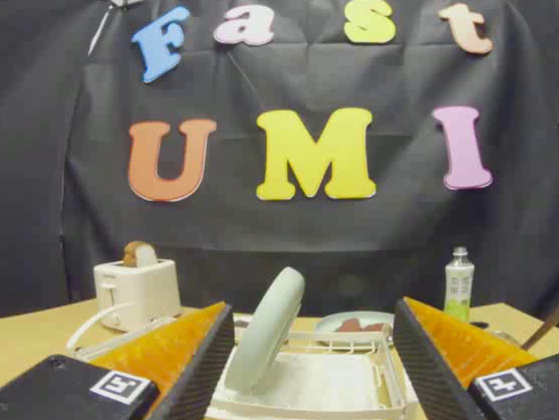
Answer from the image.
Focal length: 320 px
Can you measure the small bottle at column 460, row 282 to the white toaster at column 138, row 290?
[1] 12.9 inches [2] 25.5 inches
2
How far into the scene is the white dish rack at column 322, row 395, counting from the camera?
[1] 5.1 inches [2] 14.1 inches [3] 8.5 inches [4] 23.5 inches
2
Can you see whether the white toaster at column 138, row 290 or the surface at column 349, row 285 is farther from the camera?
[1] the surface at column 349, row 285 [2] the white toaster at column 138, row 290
1
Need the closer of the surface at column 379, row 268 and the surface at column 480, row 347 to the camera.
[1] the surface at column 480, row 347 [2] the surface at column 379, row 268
1
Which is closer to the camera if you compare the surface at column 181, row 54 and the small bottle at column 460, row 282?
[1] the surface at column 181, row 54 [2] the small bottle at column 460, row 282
2
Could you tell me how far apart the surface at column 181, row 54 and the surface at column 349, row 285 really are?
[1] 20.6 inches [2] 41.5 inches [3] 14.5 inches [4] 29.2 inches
2
